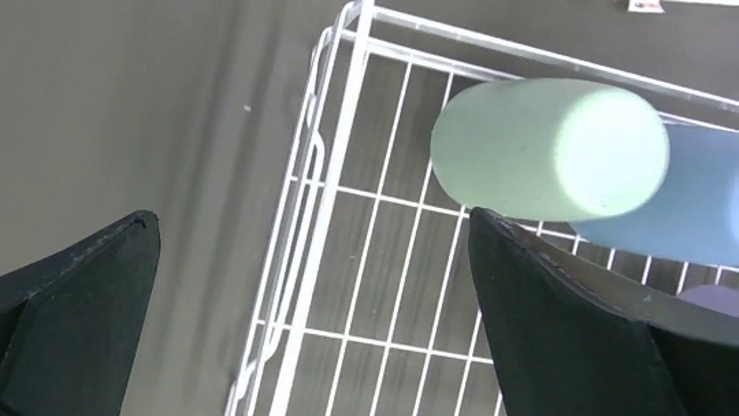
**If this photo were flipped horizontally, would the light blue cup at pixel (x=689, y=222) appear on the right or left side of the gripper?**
left

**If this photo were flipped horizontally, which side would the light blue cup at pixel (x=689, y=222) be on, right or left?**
left

